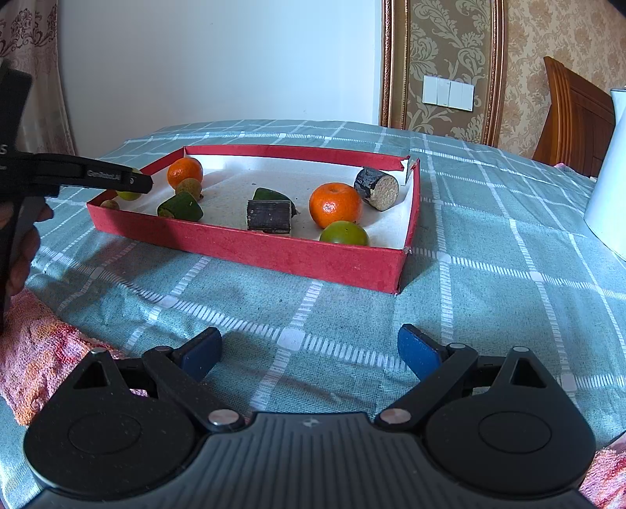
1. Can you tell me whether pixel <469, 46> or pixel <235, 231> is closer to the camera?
The closer one is pixel <235, 231>.
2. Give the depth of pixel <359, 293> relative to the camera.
Somewhere near 18.9 cm.
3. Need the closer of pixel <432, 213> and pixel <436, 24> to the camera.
It's pixel <432, 213>.
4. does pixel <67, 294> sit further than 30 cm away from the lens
no
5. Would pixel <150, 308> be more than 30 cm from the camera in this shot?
no
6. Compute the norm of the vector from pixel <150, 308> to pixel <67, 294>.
Straight line: 9.7 cm.
